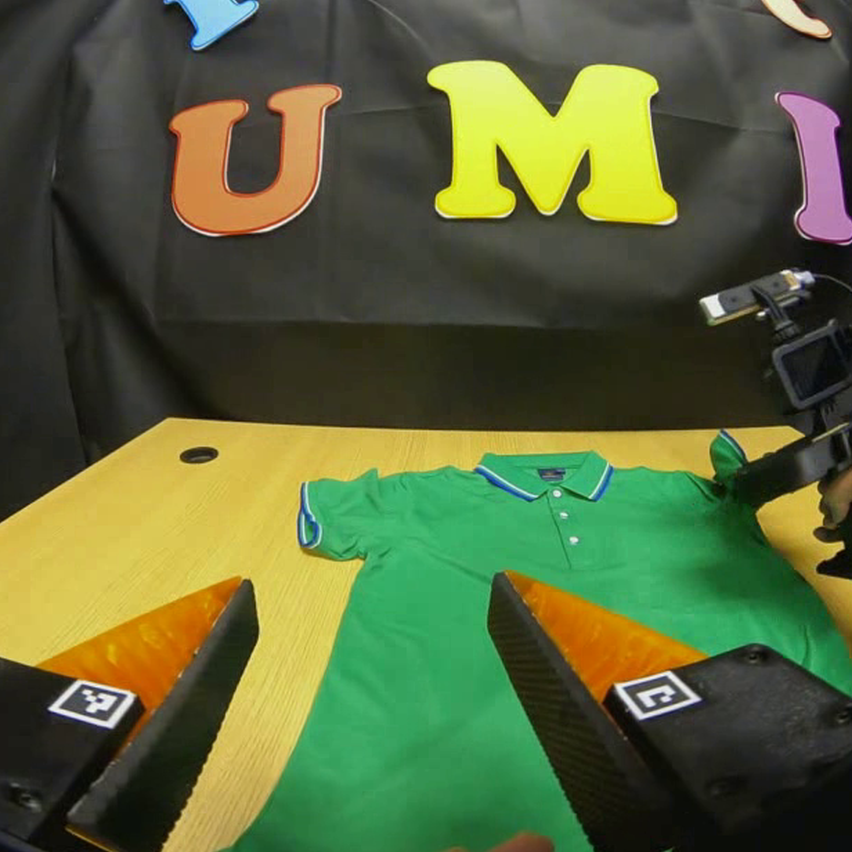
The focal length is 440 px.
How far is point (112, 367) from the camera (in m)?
0.691
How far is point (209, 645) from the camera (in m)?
0.084
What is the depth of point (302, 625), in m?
0.272
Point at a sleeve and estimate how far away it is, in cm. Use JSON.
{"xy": [345, 508], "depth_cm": 42.7}
